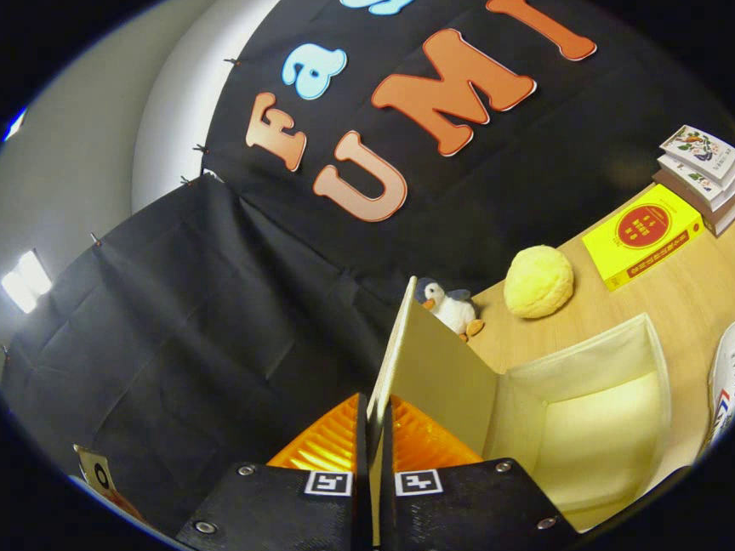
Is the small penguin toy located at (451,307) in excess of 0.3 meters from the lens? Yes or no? yes
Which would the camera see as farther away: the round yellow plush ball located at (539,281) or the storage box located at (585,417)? round yellow plush ball
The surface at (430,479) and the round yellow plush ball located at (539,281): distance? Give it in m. 0.516
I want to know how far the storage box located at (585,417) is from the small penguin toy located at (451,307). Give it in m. 0.476
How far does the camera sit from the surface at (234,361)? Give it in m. 0.859
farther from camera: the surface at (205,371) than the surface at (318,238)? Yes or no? no
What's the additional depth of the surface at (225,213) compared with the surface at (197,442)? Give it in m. 0.454
